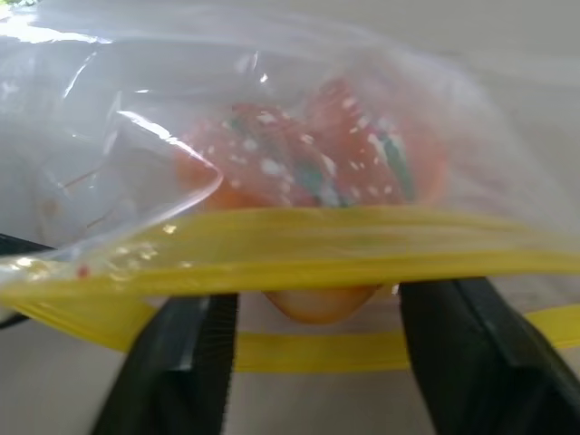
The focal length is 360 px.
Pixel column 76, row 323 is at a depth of 9.1 cm.
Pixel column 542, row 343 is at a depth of 6.2 cm.
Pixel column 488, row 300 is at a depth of 6.5 cm.
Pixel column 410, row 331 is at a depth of 8.5 cm.
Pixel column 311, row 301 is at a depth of 8.6 cm.
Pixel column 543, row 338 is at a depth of 6.3 cm.
